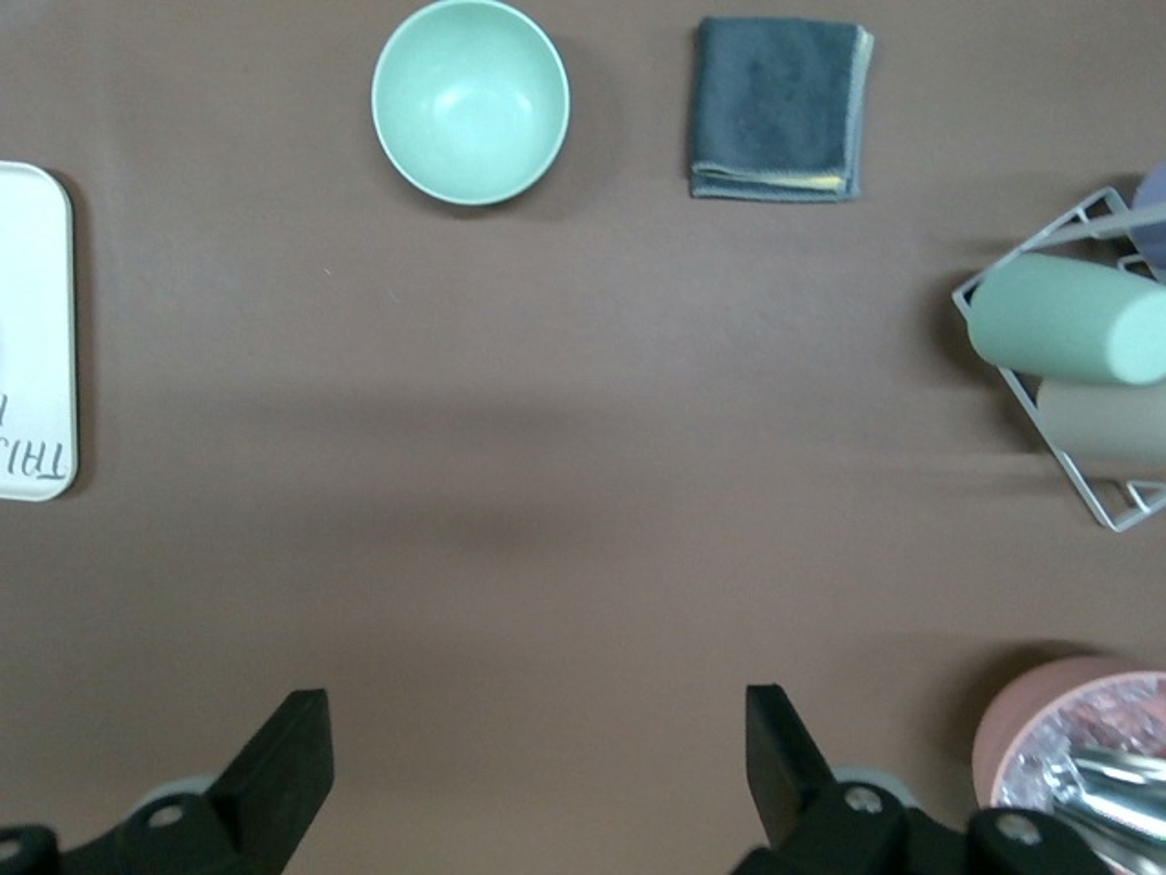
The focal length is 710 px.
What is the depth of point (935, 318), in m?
0.54
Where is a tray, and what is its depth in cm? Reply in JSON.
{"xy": [39, 360], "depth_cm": 56.8}
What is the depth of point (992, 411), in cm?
54.9
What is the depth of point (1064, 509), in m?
0.56
